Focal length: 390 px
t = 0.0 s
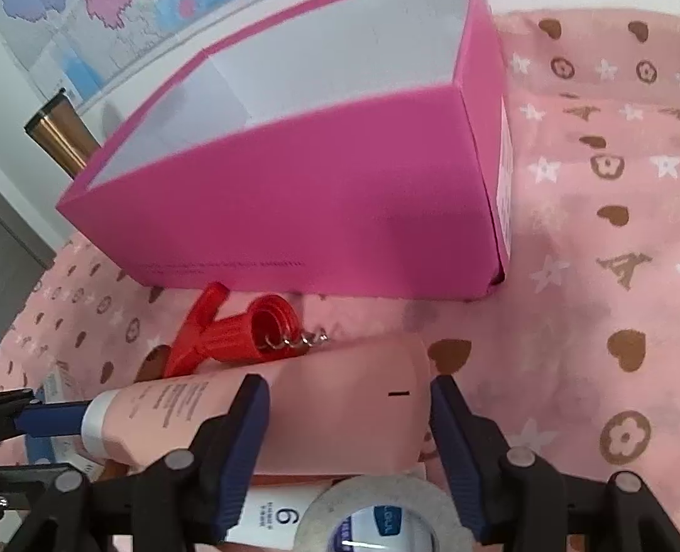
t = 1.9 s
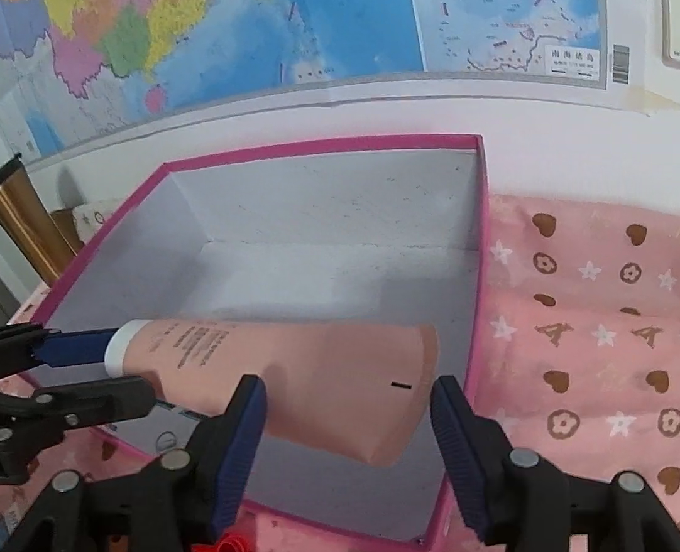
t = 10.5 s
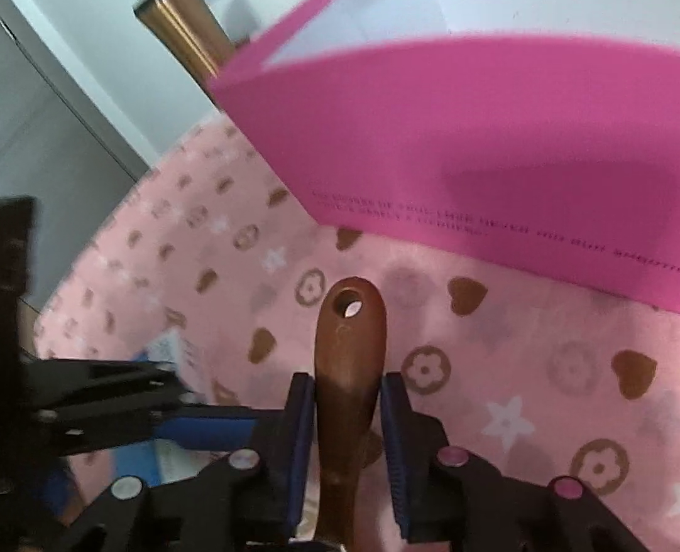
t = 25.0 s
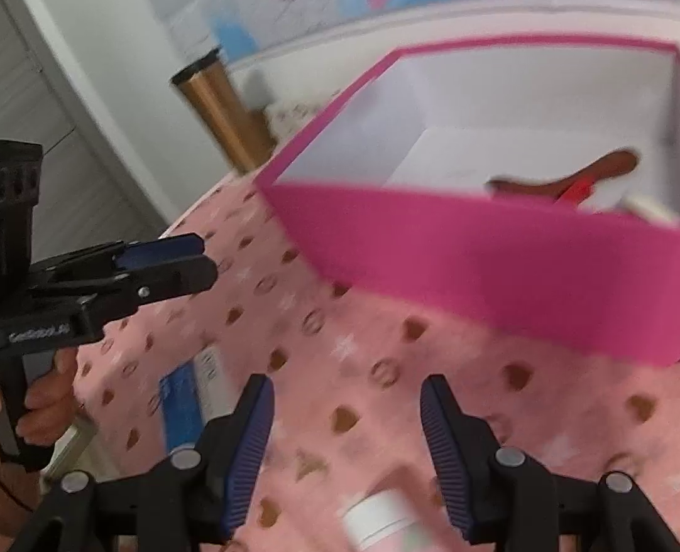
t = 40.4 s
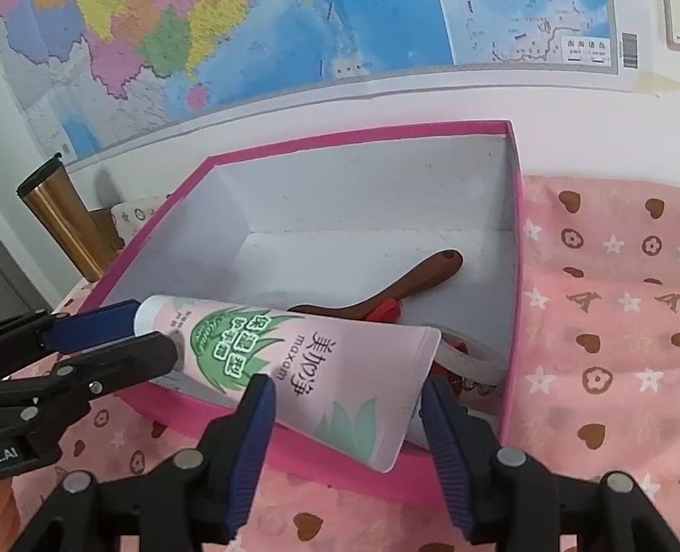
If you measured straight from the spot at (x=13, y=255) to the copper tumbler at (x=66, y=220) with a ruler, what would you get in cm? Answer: 105.5 cm
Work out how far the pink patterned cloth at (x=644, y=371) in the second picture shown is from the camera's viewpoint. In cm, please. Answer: 19.6 cm
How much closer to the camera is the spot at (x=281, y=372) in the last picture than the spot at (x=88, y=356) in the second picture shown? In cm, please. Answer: 4.7 cm
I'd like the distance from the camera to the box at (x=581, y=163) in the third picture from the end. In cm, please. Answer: 8.9 cm
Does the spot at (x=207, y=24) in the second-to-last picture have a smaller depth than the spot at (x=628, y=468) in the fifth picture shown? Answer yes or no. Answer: no
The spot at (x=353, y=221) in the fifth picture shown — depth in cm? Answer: 37.3 cm
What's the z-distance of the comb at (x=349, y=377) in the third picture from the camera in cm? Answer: 11.5 cm
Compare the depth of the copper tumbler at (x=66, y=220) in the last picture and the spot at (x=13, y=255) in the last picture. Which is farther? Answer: the spot at (x=13, y=255) in the last picture
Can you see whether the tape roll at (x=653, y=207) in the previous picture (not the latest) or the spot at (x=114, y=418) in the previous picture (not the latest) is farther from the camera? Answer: the spot at (x=114, y=418) in the previous picture (not the latest)
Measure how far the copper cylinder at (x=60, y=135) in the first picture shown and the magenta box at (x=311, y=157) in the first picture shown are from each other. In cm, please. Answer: 52.9 cm
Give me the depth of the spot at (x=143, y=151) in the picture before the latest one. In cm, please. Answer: 124.9 cm
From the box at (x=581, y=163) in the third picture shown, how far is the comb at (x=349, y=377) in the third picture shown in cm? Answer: 9.3 cm
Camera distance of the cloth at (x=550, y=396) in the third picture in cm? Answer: 11.9 cm
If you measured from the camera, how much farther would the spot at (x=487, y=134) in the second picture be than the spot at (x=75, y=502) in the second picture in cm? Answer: 20.8 cm
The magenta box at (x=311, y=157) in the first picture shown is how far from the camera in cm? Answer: 12.5 cm
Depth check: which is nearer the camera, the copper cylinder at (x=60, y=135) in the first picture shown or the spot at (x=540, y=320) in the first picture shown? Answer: the spot at (x=540, y=320) in the first picture shown
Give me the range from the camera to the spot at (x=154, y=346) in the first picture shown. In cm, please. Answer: 24.5 cm
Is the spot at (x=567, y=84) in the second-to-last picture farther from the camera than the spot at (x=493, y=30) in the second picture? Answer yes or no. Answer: yes
